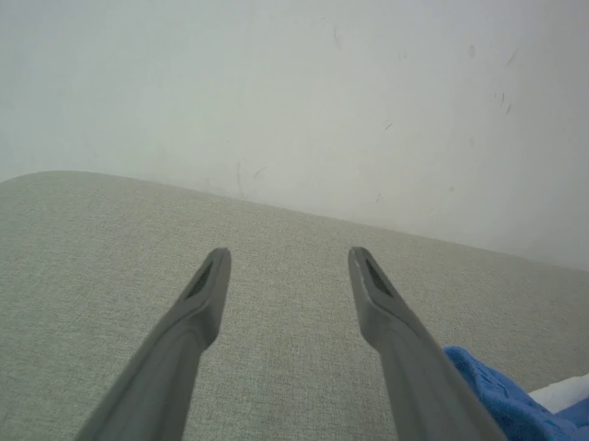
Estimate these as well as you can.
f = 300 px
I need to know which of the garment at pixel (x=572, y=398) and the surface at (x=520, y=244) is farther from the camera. Probably the surface at (x=520, y=244).
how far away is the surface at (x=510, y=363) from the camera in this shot 9.4 inches, roughly.
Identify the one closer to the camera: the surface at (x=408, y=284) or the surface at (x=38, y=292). The nearer one is the surface at (x=38, y=292).
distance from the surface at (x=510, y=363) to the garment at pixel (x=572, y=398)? That's roughly 1.7 inches.
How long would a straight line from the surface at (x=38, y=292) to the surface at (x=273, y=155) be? ~15.2 inches
